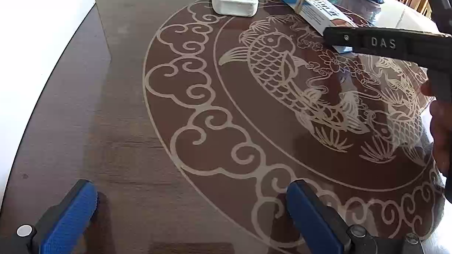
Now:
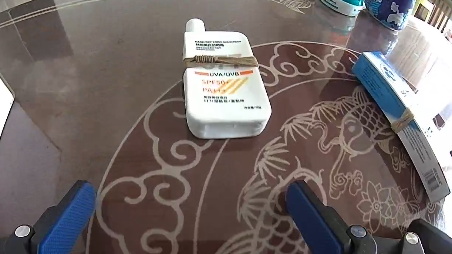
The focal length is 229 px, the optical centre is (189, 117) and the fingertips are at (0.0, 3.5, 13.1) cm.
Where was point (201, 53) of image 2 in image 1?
out of view
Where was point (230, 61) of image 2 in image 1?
out of view
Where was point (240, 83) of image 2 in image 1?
out of view
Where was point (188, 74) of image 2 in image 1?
out of view
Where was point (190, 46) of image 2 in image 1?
out of view
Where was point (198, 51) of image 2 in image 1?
out of view
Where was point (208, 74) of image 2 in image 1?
out of view
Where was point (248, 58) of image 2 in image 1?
out of view
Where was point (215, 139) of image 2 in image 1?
[227, 15]
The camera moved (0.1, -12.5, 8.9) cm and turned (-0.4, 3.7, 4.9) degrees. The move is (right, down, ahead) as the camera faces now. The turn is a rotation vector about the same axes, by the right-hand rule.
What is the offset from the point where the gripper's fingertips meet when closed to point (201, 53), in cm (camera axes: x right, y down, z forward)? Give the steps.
Same point in image 1: out of view, so can't triangulate
Depth ≈ 15.3 cm
Right of the camera ≈ 0.9 cm
Down from the camera ≈ -4.4 cm
From the fingertips = (right, down, depth) − fingertips = (0.9, -4.4, 15.3) − (0.0, 3.5, 13.1) = (0.9, -7.9, 2.2) cm
Would closing now pinch that exact spot? no
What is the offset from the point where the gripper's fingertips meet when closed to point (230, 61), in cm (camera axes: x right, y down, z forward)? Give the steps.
Same point in image 1: out of view, so can't triangulate
Depth ≈ 14.7 cm
Right of the camera = (x − centre x) × depth / focal length = (230 − 189) × 14.7 / 229 = 2.6 cm
Down from the camera = (y − centre y) × depth / focal length = (61 − 117) × 14.7 / 229 = -3.6 cm
From the fingertips = (right, down, depth) − fingertips = (2.6, -3.6, 14.7) − (0.0, 3.5, 13.1) = (2.6, -7.1, 1.6) cm
Would closing now pinch that exact spot? no
